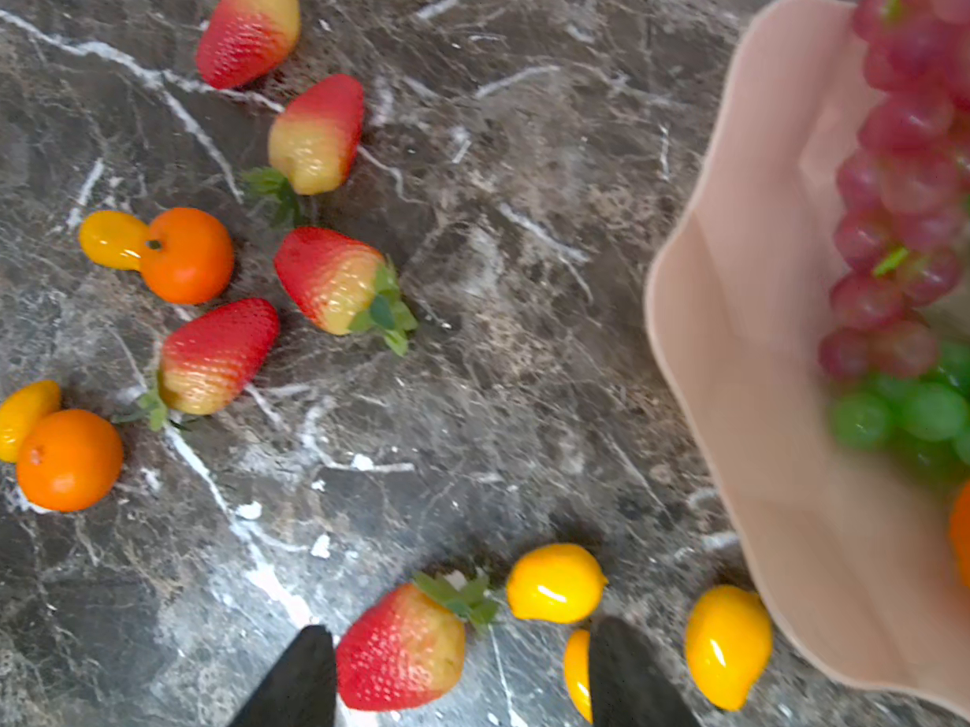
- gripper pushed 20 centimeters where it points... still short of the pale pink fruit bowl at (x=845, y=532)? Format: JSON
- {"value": false}
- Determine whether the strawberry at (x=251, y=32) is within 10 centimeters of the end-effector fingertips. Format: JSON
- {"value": false}
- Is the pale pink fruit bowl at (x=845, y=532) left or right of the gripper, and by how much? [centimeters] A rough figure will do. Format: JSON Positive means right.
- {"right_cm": 13}
